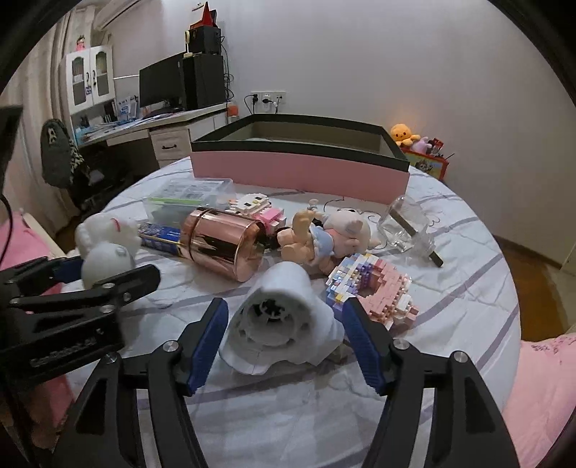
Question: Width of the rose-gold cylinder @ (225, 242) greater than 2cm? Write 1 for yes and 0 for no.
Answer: 1

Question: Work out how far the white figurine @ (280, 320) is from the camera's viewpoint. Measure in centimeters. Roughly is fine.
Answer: The white figurine @ (280, 320) sits 10cm from the camera.

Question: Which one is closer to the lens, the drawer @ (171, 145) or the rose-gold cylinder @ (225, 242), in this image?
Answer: Between the drawer @ (171, 145) and the rose-gold cylinder @ (225, 242), the lens is nearest to the rose-gold cylinder.

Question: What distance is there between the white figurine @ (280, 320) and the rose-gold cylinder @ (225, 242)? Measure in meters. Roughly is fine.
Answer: Measured point to point, the white figurine @ (280, 320) and the rose-gold cylinder @ (225, 242) are 0.06m apart.

